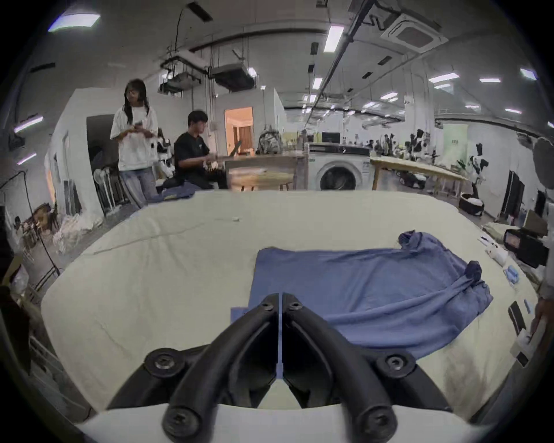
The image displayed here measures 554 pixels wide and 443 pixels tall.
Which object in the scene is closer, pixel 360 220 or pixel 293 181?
pixel 360 220

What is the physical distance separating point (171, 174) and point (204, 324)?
3845 millimetres

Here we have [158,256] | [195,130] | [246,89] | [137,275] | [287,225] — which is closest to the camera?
[137,275]

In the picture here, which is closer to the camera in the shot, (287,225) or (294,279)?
(294,279)

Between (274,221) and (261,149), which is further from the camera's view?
(261,149)

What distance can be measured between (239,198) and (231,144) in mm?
6306

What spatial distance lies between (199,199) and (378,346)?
3.158 ft

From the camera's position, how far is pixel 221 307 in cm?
28.6

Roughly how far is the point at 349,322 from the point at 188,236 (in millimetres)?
523

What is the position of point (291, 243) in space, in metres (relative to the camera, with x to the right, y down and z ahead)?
(0.042, 0.063, 0.476)

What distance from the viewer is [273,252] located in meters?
0.428

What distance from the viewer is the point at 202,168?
5.375 ft

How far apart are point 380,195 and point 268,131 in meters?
1.246

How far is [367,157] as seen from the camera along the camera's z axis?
4.239ft

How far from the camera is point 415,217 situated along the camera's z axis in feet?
1.937

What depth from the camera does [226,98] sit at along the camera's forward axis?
504.6 centimetres

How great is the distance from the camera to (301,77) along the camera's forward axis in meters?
5.802

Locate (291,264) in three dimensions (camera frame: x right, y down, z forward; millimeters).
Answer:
(35, 104, 395)

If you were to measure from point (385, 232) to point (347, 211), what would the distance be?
20.3 centimetres

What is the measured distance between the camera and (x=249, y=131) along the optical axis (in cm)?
588.5

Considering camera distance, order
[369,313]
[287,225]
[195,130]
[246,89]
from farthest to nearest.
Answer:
[246,89] → [195,130] → [287,225] → [369,313]

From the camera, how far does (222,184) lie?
198.2cm

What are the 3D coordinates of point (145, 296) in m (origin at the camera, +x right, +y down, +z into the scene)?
(-0.305, 0.174, 0.275)
